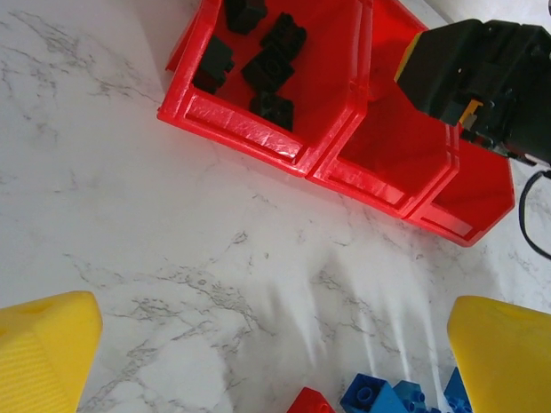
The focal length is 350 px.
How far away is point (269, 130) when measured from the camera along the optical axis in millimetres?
246

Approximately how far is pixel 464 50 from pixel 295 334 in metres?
0.231

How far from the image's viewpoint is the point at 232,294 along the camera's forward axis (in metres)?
0.254

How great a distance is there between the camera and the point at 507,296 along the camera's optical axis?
484mm

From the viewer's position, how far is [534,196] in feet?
1.995

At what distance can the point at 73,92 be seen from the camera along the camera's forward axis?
21.8 centimetres

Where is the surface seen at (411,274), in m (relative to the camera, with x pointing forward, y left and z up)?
(0.374, -0.145, -0.072)

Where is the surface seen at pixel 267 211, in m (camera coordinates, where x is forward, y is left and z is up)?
(0.285, 0.006, -0.004)

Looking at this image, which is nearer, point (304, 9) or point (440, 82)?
point (440, 82)

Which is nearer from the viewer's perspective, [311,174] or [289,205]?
[311,174]

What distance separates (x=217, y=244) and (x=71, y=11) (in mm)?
185

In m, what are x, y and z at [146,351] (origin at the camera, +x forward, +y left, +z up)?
(0.214, 0.080, -0.090)

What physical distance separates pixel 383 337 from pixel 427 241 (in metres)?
0.132

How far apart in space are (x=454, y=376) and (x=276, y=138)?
329 mm

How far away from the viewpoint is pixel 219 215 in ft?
0.853

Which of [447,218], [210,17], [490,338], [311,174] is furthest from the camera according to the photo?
[447,218]

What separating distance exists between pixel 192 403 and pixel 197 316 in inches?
2.13

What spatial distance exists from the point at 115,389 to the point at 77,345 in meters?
0.143

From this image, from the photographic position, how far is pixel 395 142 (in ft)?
1.179

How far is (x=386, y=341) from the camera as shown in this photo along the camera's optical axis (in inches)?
13.13

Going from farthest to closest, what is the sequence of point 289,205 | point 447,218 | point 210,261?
point 447,218
point 289,205
point 210,261

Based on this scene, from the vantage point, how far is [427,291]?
38.4 cm
